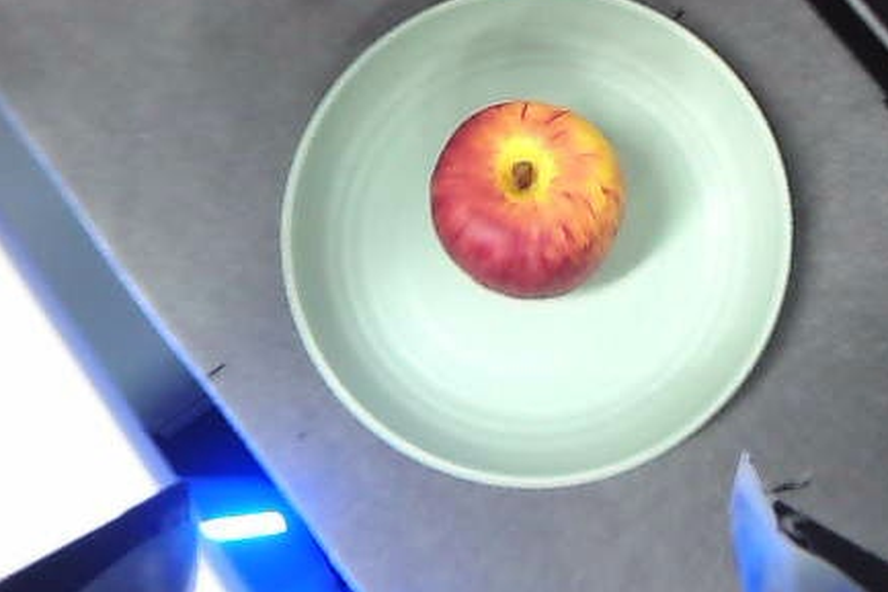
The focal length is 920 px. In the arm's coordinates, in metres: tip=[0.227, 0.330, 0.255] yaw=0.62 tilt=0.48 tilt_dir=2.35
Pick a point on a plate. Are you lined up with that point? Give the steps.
Plate: pixel (499, 390)
Spot straight below the gripper: (515, 455)
Offset right in the image ≈ -0.007 m
Offset up in the image ≈ 0.026 m
Image right, in the arm's axes = (cos(yaw), sin(yaw)) = (cos(0.62), sin(0.62)) = (0.814, 0.581)
Image up, in the arm's axes = (-sin(yaw), cos(yaw)) = (-0.581, 0.814)
Move = offset right * image right + offset up * image up = -0.007 * (0.814, 0.581) + 0.026 * (-0.581, 0.814) = (-0.021, 0.017) m
New position = tip + move = (0.227, 0.330) + (-0.021, 0.017) = (0.206, 0.347) m
Distance to move = sqrt((-0.021)^2 + 0.017^2) = 0.027 m
Lined up (within 0.02 m)? 0.027 >= 0.02, so no
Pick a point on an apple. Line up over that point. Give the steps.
Apple: pixel (526, 189)
Spot straight below the gripper: (515, 455)
Offset right in the image ≈ 0.005 m
Offset up in the image ≈ 0.093 m
Image right, in the arm's axes = (cos(yaw), sin(yaw)) = (cos(0.62), sin(0.62)) = (0.814, 0.581)
Image up, in the arm's axes = (-sin(yaw), cos(yaw)) = (-0.581, 0.814)
Move = offset right * image right + offset up * image up = 0.005 * (0.814, 0.581) + 0.093 * (-0.581, 0.814) = (-0.050, 0.079) m
New position = tip + move = (0.227, 0.330) + (-0.050, 0.079) = (0.177, 0.409) m
Distance to move = sqrt((-0.050)^2 + 0.079^2) = 0.093 m
Lined up before moving (within 0.02 m)? 0.093 >= 0.02, so no
